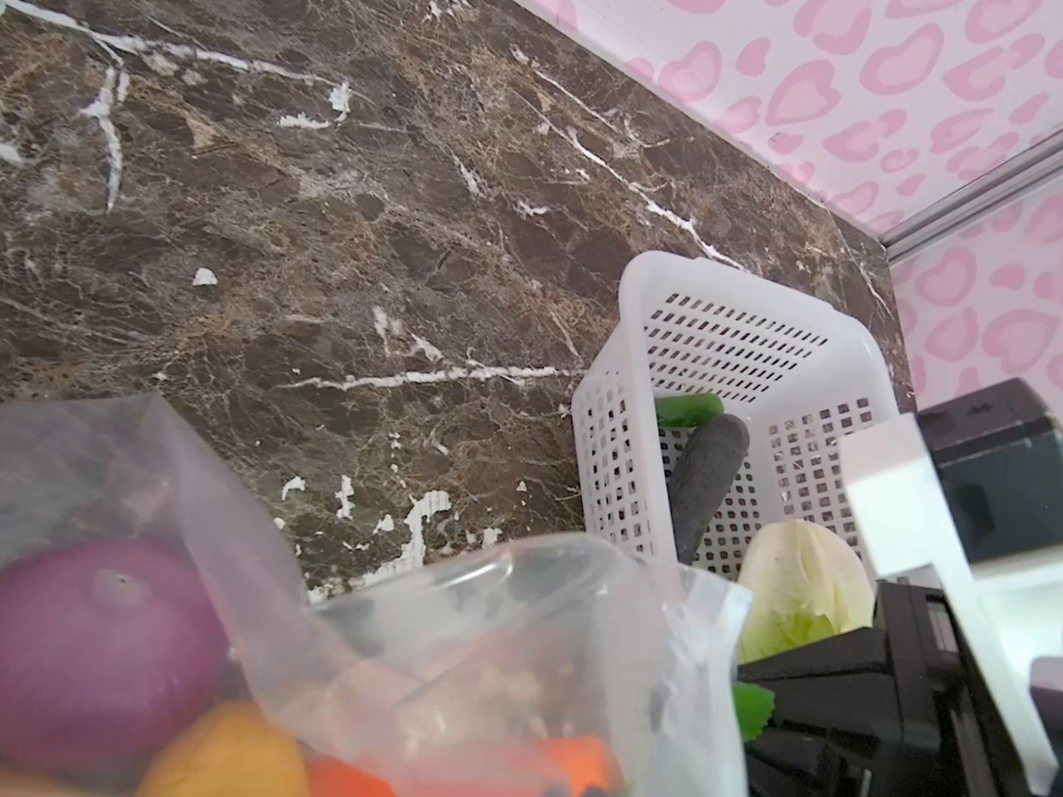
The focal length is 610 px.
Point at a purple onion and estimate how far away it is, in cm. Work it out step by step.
Position in the image: (89, 649)
Edges: (66, 548), (109, 763)
Apparent size = sqrt((109 - 66)**2 + (763 - 548)**2) = 219 px
True size ~ 6.7 cm
Distance from the camera = focal length * true size / apparent size = 610 * 6.7 / 219 = 18.7 cm
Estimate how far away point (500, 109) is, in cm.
43.3
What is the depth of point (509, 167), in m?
0.426
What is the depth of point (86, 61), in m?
0.282
